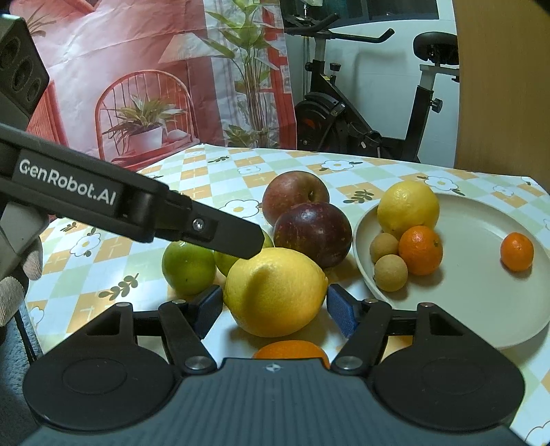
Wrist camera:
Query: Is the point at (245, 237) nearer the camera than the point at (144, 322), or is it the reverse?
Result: When the point at (245, 237) and the point at (144, 322) are compared by distance to the camera, the closer is the point at (144, 322).
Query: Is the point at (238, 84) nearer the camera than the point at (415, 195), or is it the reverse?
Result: When the point at (238, 84) and the point at (415, 195) are compared by distance to the camera, the closer is the point at (415, 195).
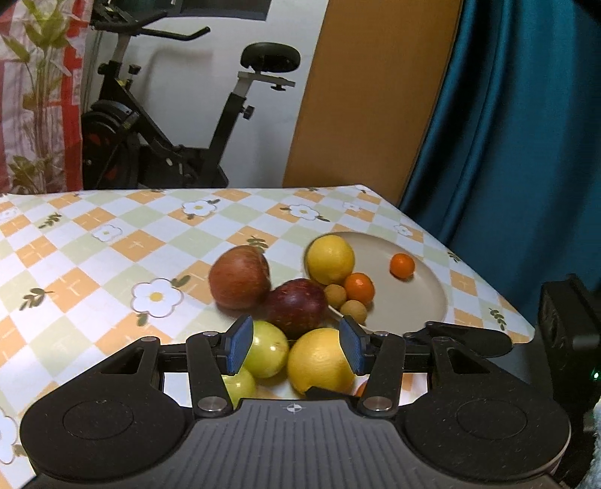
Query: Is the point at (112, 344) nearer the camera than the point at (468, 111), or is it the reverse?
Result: When the point at (112, 344) and the point at (468, 111) are compared by distance to the camera, the closer is the point at (112, 344).
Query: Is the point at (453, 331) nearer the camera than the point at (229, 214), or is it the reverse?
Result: When the point at (453, 331) and the point at (229, 214) are compared by distance to the camera, the closer is the point at (453, 331).
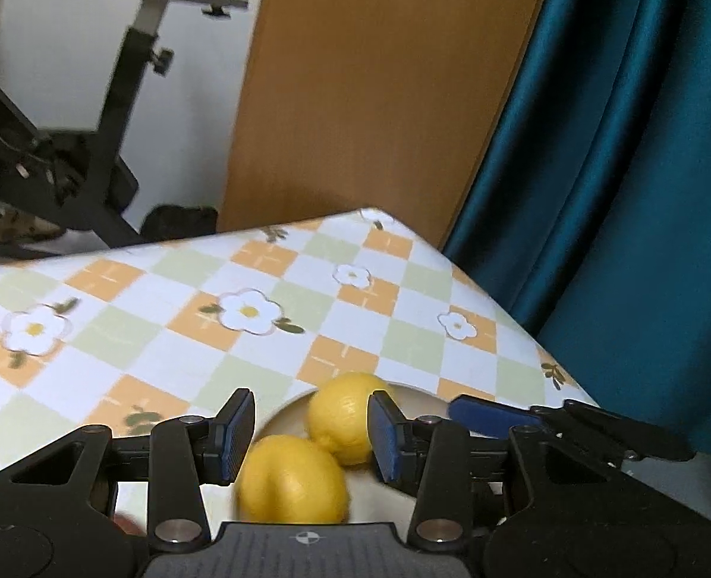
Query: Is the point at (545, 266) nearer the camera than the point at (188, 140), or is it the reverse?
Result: When the point at (545, 266) and the point at (188, 140) are compared by distance to the camera, the closer is the point at (545, 266).
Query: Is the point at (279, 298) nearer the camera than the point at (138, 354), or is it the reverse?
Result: When the point at (279, 298) and the point at (138, 354) are compared by distance to the camera, the closer is the point at (138, 354).
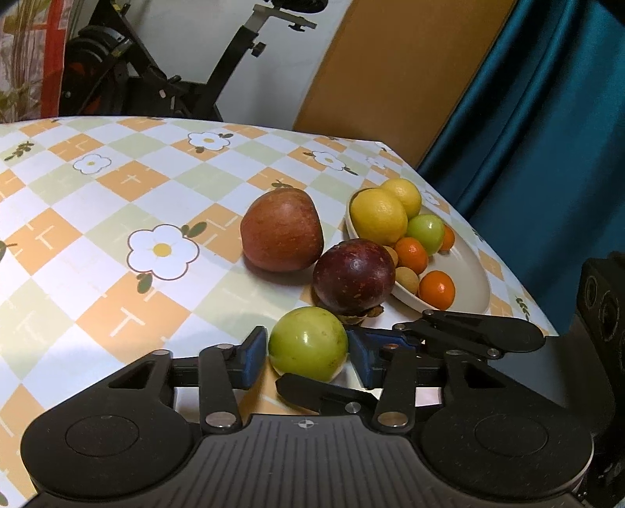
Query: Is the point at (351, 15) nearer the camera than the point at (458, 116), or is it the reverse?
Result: When the point at (351, 15) and the point at (458, 116) are compared by distance to the camera, the closer is the point at (351, 15).
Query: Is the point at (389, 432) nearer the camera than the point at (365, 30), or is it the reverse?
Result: When the point at (389, 432) and the point at (365, 30) are compared by distance to the camera, the closer is the point at (389, 432).
